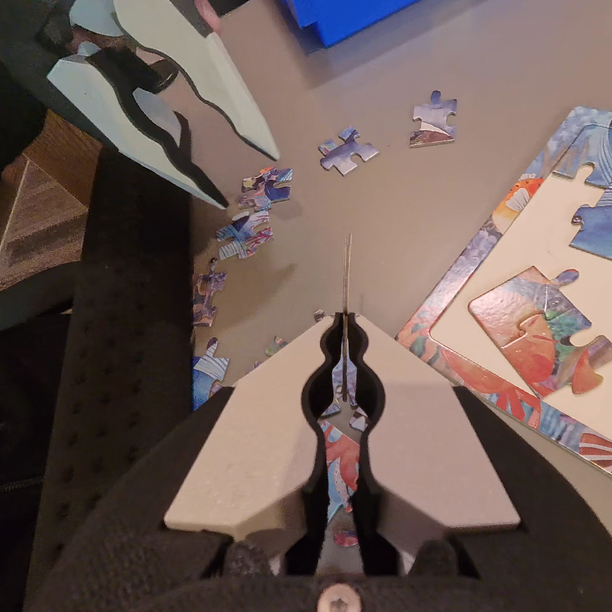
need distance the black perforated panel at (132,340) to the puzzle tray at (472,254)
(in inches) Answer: 9 in
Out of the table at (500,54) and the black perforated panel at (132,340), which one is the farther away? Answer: the table
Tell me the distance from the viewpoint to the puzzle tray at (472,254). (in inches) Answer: 9 in
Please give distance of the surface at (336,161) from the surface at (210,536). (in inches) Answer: 12 in
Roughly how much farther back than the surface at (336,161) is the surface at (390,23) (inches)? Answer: 3 in
